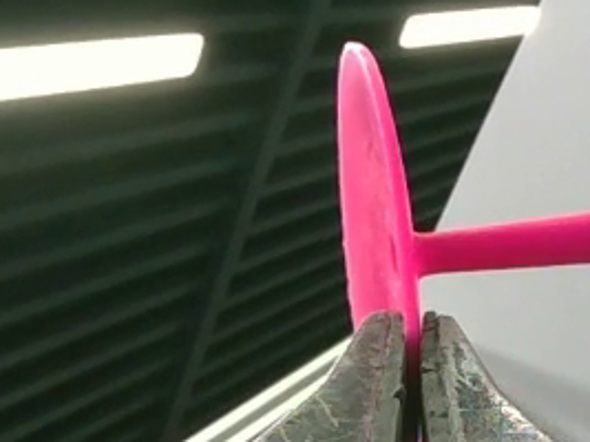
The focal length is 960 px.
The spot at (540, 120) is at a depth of 85.2 centimetres.
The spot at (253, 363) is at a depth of 368.3 centimetres.
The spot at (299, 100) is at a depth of 288.9 centimetres.
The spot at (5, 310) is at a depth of 247.0 centimetres.
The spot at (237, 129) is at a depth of 281.3 centimetres.
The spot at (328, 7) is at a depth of 271.2 centimetres.
